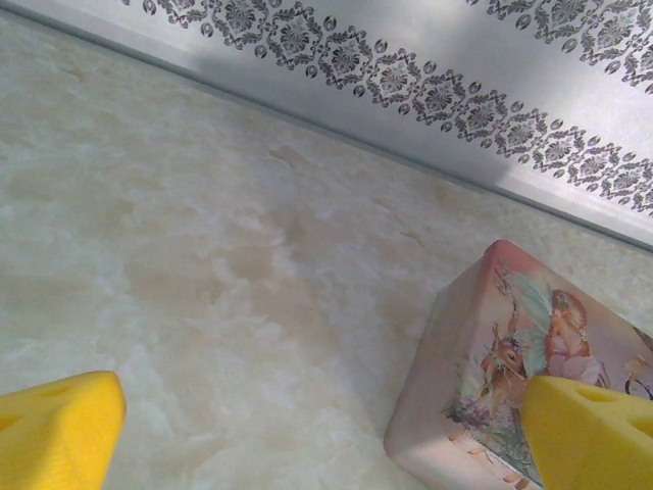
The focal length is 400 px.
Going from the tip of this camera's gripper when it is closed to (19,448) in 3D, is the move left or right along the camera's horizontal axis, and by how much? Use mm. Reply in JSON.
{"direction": "left", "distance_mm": 49}

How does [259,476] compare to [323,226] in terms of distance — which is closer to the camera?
[259,476]

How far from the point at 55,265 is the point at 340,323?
8.29 inches

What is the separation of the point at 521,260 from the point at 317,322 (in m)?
0.17

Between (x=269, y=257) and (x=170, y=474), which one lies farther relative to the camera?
(x=269, y=257)

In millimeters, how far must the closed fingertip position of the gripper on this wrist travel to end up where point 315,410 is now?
201

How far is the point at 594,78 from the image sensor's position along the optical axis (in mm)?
438

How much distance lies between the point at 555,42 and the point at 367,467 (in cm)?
44.4

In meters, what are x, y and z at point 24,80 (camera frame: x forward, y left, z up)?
(0.353, 0.262, 0.150)

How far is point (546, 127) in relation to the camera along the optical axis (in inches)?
19.21

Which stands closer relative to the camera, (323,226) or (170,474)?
(170,474)

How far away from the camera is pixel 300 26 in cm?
41.7

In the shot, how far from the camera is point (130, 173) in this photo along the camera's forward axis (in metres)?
0.34

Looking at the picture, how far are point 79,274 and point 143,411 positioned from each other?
4.15 inches

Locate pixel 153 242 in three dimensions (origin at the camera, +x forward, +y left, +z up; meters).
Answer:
(0.308, 0.128, 0.005)

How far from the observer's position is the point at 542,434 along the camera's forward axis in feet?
0.29

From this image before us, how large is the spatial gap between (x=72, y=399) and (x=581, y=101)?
55.6 centimetres

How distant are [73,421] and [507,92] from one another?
510 mm

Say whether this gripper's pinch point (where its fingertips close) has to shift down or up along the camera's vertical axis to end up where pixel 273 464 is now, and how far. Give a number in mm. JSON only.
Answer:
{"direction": "down", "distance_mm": 101}

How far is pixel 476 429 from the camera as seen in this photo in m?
0.22

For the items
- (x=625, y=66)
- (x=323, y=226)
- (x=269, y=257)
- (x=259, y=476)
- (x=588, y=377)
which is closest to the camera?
(x=259, y=476)

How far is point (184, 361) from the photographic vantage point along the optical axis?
26.6 cm

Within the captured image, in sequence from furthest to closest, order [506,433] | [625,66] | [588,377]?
[625,66], [588,377], [506,433]

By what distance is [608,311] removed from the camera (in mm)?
324

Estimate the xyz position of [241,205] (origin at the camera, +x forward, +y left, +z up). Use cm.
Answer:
(36.0, 7.0, 3.8)

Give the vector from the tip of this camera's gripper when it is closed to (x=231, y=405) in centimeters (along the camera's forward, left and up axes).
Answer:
(16.7, 5.9, -6.8)

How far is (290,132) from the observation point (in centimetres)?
44.5
